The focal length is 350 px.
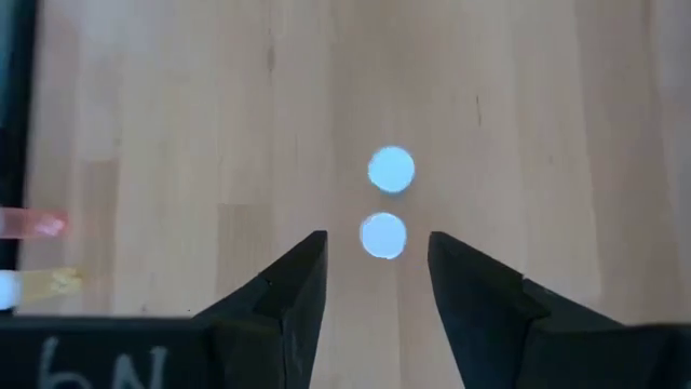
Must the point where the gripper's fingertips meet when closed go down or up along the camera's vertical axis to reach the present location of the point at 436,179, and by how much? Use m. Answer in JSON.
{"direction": "up", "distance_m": 0.027}

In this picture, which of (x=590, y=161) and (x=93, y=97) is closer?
(x=590, y=161)

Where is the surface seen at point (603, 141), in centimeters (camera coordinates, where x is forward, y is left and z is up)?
(24.3, -18.5, 3.6)

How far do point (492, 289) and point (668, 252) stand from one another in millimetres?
248

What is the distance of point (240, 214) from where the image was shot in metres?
0.277

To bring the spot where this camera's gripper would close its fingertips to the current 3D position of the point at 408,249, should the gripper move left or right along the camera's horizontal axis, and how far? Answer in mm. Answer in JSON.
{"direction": "right", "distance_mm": 37}

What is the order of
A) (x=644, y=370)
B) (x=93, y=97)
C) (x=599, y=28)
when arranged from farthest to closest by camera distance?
1. (x=93, y=97)
2. (x=599, y=28)
3. (x=644, y=370)

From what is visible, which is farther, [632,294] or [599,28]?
[599,28]

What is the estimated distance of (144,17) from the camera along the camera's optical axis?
313mm

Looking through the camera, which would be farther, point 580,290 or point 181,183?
point 181,183

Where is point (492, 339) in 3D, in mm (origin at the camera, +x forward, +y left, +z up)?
(67, -29, -29)

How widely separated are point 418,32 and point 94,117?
293mm

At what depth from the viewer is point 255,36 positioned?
29.4cm

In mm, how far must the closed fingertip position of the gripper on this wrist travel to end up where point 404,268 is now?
153

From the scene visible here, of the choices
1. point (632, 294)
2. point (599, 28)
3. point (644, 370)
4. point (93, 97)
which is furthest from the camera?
point (93, 97)

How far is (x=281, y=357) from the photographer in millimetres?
64

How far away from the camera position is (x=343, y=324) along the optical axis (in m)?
0.255

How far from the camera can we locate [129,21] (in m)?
0.316

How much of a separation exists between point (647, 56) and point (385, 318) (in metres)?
0.267

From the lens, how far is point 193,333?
0.036 metres

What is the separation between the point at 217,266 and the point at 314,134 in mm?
131

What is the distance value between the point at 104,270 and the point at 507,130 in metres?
0.345

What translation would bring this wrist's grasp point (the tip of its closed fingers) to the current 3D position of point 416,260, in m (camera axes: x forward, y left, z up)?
(0.144, -0.042, -0.032)

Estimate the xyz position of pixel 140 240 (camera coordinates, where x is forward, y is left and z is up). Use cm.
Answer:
(28.7, 17.0, -4.1)

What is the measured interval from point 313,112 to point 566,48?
7.75 inches

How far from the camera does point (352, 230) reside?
262 mm

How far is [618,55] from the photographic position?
0.248 meters
